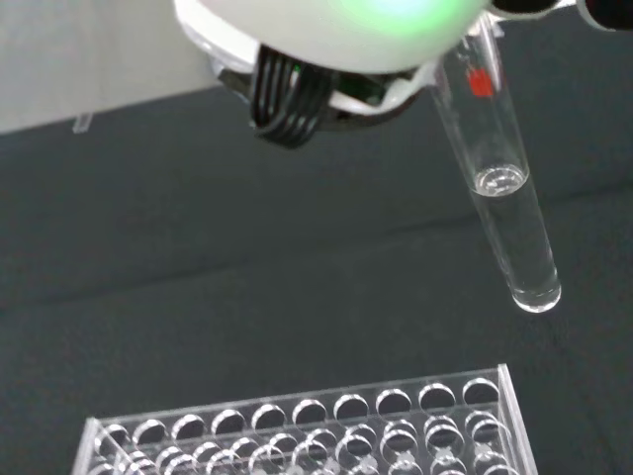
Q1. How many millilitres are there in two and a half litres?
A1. There are 2,500 millilitres in two and a half litres.

Q2. depth of pixel (x=410, y=278)
Give it in m.
A2. 0.486 m

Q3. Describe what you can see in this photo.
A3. A clear tube with a red mark on it is tilted at the upper right, partly filled with a clear liquid. A transparent holder with rows of round holes sits at the bottom, on a dark surface. Part of a white device with black cables and a green glow is at the top.

Q4. quick q: pixel (x=498, y=457) farther from cam than pixel (x=449, y=185)? (Y/N)
A4. N

Q5. What distance is the rack at (x=316, y=431) from the camera at in m?
A5. 0.342 m

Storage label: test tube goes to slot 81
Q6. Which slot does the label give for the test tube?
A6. Slot 81

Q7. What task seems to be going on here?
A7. Handling a test tube of liquid near a rack

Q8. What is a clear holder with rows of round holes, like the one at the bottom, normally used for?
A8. It is normally used to hold test tubes upright.

